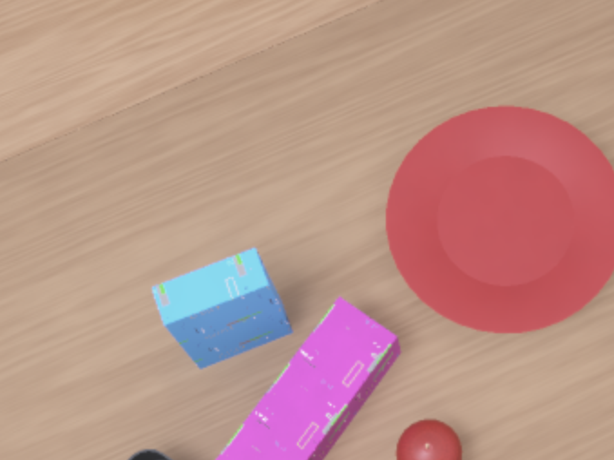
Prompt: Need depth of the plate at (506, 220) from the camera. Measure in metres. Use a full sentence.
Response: Looking through the camera, the plate at (506, 220) is about 1.42 m away.

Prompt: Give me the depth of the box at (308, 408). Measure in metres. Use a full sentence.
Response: In this image, the depth of the box at (308, 408) is roughly 1.32 m.

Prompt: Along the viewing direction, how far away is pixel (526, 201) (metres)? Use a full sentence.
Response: Pixel (526, 201) lies at roughly 1.42 m from the camera.

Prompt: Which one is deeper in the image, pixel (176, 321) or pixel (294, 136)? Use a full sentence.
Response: Comparing how far pixel (294, 136) and pixel (176, 321) are from the camera, the farther is pixel (294, 136).

